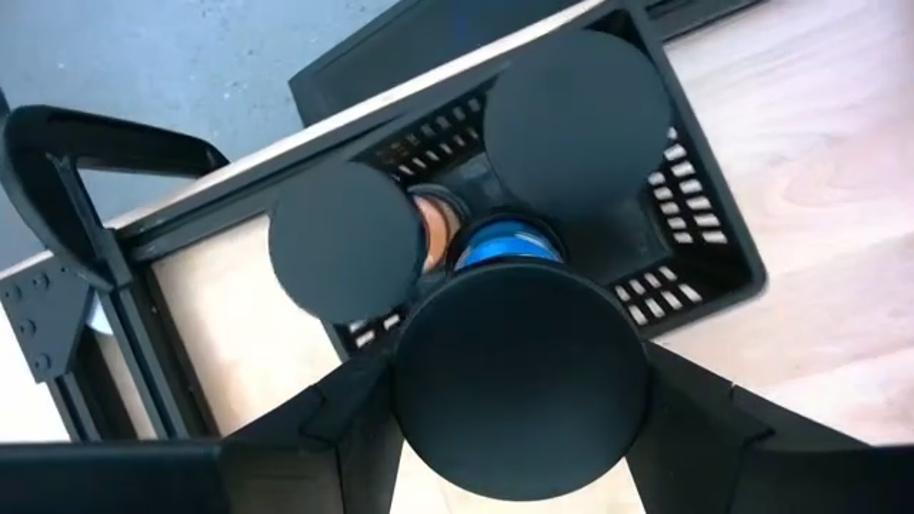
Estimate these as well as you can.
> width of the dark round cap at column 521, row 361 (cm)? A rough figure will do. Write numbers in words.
four centimetres
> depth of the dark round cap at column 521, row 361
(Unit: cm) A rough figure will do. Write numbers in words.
eight centimetres
